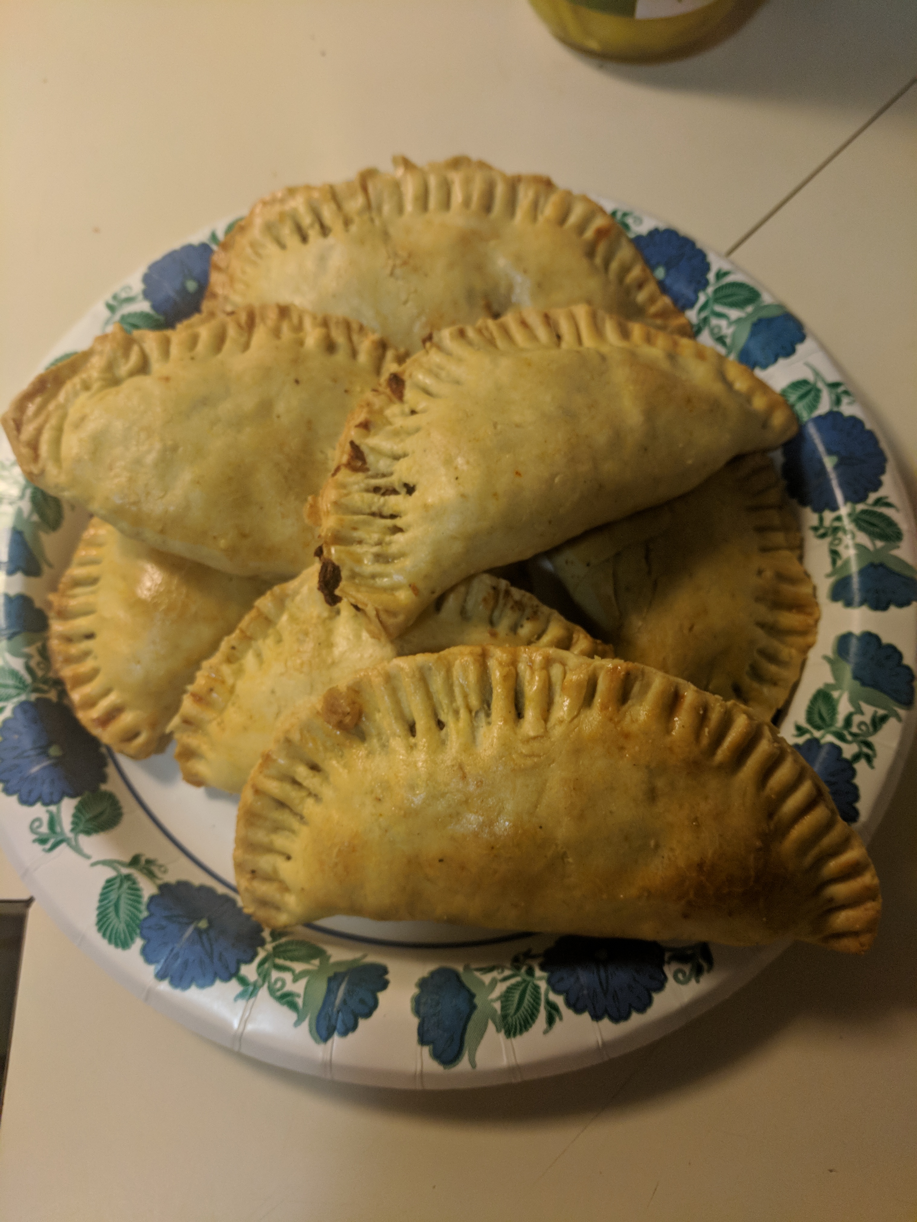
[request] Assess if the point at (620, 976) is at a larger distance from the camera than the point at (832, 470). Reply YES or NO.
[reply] NO
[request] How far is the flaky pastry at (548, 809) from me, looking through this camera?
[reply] approximately 9.4 in
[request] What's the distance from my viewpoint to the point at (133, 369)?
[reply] approximately 11.5 in
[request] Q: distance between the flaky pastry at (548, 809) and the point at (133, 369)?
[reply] approximately 6.6 in
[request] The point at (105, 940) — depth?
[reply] approximately 10.8 in
